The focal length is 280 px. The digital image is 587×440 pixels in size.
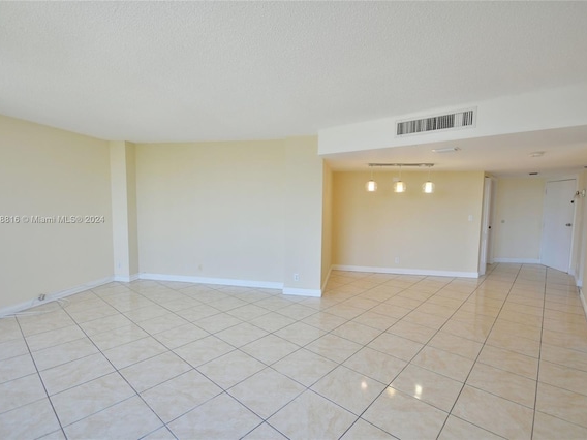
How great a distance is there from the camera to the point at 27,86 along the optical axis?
271 cm

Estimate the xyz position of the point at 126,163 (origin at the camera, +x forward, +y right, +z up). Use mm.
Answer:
(5050, -2939, 993)

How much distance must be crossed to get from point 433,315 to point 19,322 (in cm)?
521

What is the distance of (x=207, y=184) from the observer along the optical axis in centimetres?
503

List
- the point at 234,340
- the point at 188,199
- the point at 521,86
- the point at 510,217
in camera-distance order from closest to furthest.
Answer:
the point at 521,86, the point at 234,340, the point at 188,199, the point at 510,217

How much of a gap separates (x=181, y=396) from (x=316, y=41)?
2728 mm

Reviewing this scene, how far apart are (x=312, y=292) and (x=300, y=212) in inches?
51.4

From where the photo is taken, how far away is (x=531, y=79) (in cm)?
215

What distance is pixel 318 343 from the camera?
2.99 m

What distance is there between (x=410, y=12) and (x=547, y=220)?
769 centimetres

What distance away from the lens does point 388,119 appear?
3.23 metres

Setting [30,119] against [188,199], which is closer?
[30,119]

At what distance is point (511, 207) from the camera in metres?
7.06

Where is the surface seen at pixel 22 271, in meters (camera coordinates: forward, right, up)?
(3.85, -3.60, -0.68)

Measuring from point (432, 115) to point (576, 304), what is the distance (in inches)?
155

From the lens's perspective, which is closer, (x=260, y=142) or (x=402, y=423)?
(x=402, y=423)

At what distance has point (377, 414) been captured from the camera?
6.45 feet

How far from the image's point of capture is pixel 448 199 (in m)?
5.75

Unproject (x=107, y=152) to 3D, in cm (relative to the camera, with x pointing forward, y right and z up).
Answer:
(505, -326, 119)

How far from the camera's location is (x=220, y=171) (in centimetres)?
495

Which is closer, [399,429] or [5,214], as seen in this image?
[399,429]

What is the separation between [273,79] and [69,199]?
13.1ft

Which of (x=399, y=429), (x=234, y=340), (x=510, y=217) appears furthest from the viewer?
(x=510, y=217)
